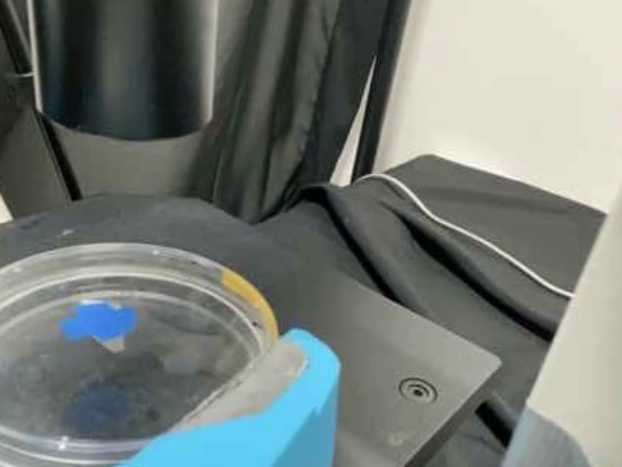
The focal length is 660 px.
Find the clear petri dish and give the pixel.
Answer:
(37, 292)

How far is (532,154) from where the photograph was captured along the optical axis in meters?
0.877

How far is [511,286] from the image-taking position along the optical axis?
0.652 metres

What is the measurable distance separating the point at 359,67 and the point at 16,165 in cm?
50.3

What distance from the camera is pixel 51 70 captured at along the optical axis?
0.165m

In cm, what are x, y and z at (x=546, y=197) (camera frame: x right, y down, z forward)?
(29.8, -4.4, 85.4)

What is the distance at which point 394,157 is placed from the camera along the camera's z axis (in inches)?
39.79

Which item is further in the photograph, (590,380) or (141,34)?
(141,34)

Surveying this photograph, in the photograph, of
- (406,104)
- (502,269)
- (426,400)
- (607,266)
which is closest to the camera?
(607,266)

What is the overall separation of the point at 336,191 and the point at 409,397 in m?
0.578

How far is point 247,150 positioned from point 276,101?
0.090 metres

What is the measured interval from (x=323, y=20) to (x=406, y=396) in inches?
35.25

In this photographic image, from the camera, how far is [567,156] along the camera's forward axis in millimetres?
849

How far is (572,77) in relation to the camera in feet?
2.693

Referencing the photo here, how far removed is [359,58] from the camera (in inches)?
39.69

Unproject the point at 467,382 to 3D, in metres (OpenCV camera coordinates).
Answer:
(0.053, 0.051, 0.224)

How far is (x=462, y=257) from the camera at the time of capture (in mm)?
680

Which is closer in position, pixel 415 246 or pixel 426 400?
pixel 426 400

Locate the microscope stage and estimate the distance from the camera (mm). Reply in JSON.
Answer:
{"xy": [401, 333], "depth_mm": 247}
